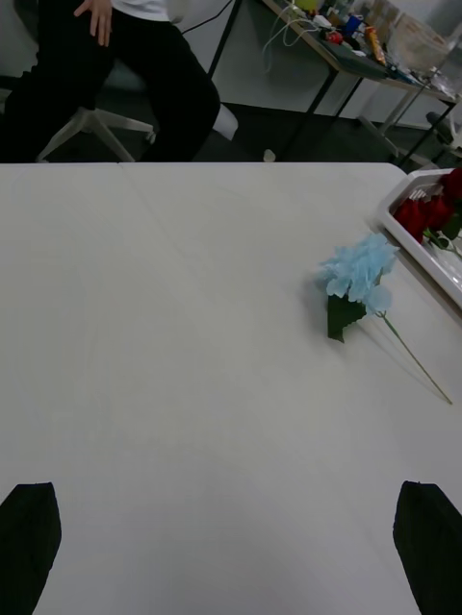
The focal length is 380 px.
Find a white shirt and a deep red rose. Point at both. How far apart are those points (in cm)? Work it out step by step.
White shirt: at (143, 10), depth ≈ 106.8 cm
Deep red rose: at (414, 218), depth ≈ 74.8 cm
Gap across the image ≈ 91.3 cm
Depth gap = 106.8 - 74.8 = 32.0 cm
Straight-line distance = √(gap across the image² + depth gap²) = √(91.3² + 32.0²) = 96.7 cm
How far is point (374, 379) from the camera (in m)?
0.512
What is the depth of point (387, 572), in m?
0.358
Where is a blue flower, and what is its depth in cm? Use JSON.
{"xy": [360, 272], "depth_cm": 49.3}
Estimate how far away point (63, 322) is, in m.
0.367
